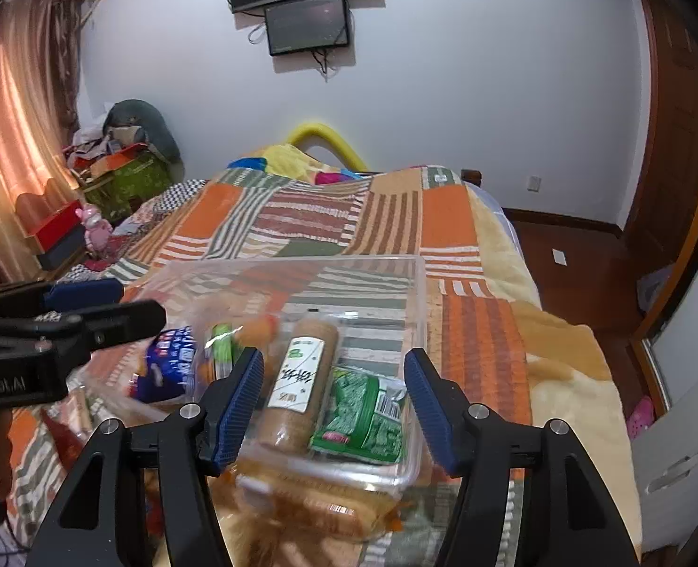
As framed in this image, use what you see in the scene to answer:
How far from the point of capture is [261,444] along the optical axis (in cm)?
14.8

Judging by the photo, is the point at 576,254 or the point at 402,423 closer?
the point at 402,423

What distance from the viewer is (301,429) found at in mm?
159

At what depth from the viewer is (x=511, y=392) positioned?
171 millimetres

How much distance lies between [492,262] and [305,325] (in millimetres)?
327

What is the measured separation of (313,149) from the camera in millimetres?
1433

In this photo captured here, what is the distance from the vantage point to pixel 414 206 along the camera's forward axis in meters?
0.561

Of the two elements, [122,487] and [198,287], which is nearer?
[122,487]

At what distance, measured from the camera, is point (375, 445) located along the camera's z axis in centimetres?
15.0

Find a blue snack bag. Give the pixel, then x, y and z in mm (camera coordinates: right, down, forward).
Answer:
(171,363), at (-135, 62, 187)

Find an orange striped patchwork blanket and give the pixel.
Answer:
(388,216)

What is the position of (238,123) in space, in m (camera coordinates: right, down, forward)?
(-0.602, -0.894, 1.362)

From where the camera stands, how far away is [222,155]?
1492 millimetres

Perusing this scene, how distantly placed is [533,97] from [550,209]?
2.365 feet

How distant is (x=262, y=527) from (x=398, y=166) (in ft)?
5.233

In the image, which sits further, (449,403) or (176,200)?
(176,200)

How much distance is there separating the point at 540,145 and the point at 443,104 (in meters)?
0.615

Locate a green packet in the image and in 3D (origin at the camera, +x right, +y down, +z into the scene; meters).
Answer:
(364, 409), at (0.010, 0.076, 0.164)

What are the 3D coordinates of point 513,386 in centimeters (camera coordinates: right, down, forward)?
(11.8, 7.3, 17.4)

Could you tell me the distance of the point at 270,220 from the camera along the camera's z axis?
0.548 metres

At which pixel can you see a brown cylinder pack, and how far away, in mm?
(302, 371), 189 mm

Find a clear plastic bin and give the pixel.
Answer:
[416, 301]
